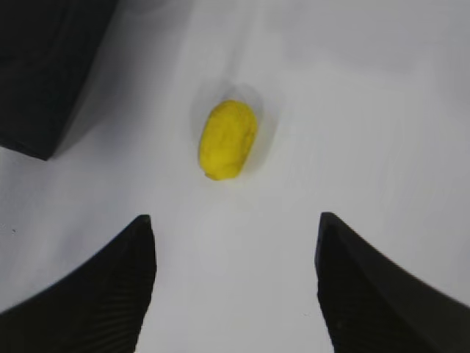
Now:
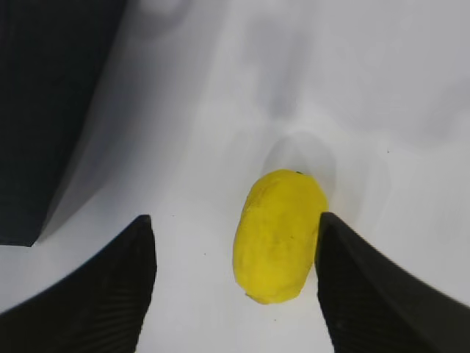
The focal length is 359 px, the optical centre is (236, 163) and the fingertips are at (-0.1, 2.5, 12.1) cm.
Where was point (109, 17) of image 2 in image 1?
out of view
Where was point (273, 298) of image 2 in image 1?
[221, 173]
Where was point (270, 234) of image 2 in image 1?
[221, 133]
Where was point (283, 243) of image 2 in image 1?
[228, 138]
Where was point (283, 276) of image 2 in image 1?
[227, 157]
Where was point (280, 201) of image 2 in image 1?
[227, 114]
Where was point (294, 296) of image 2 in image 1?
[235, 173]
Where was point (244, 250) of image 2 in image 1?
[205, 143]
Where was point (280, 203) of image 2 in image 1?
[228, 115]
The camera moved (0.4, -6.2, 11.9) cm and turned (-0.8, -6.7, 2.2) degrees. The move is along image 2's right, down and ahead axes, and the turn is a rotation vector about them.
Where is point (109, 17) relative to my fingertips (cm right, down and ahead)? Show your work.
In image 1: out of view, so can't triangulate
Estimated depth: about 25.8 cm
Right of the camera: about -9.1 cm
Down from the camera: about -10.3 cm
From the fingertips = (right, down, depth) - fingertips = (-9.1, -10.3, 25.8) - (-0.1, 2.5, 12.1) = (-9.0, -12.8, 13.7) cm
Between the fingers? no
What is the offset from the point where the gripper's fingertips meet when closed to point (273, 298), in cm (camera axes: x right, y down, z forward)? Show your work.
In image 1: (221, 173)
Lens distortion: small
Corrected for the turn = (221, 173) rotated by (0.8, 6.7, -2.2) degrees = (263, 168)
Parallax in y = 168 - 298 = -130 px
Pixels from centre = 168 - 163 = 5 px
Depth = (focal length * move down - pixels from centre * move ahead) / parallax = (359 * (-6.2) - 5 * 11.9) / (-130) = (-2225.8 - 59.5) / (-130) = -2285.3 / (-130) = 17.6 cm
Right of the camera = (x - centre x) * depth / focal length = (273 - 236) * 17.6 / 359 = 1.8 cm
Down from the camera = (y - centre y) * depth / focal length = (298 - 163) * 17.6 / 359 = 6.6 cm
From the fingertips = (right, down, depth) - fingertips = (1.8, 6.6, 17.6) - (-0.1, 2.5, 12.1) = (1.9, 4.1, 5.5) cm
Between the fingers? no
